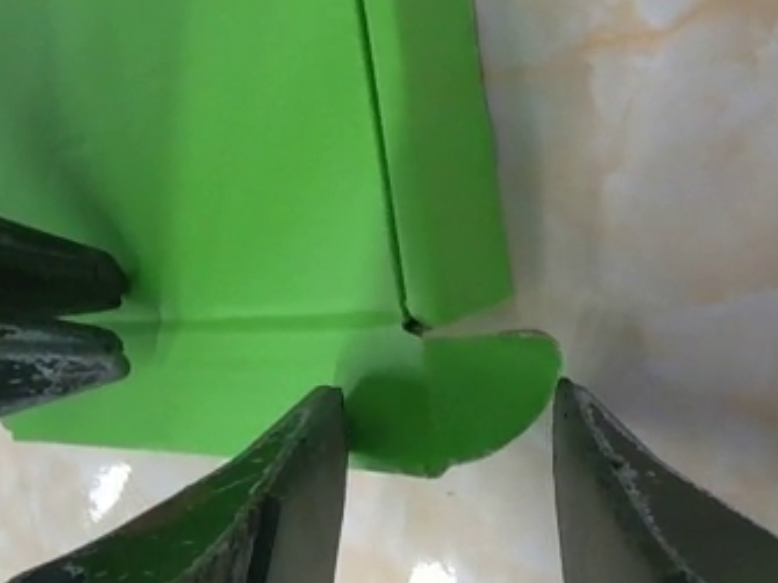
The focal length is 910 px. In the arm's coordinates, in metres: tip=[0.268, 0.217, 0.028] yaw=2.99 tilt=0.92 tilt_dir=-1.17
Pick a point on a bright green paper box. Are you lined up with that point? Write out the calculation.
Bright green paper box: pixel (212, 82)
Spot straight below the gripper: (450, 405)
Offset right in the image ≈ -0.043 m
Offset up in the image ≈ 0.053 m
Image right, in the arm's axes = (cos(yaw), sin(yaw)) = (cos(2.99), sin(2.99)) = (-0.989, 0.151)
Image up, in the arm's axes = (-sin(yaw), cos(yaw)) = (-0.151, -0.989)
Move = offset right * image right + offset up * image up = -0.043 * (-0.989, 0.151) + 0.053 * (-0.151, -0.989) = (0.035, -0.059) m
Target = tip + move = (0.268, 0.217) + (0.035, -0.059) = (0.303, 0.158) m
Distance to move = sqrt(0.035^2 + (-0.059)^2) = 0.069 m
Lined up (within 0.02 m)? 0.069 >= 0.02, so no
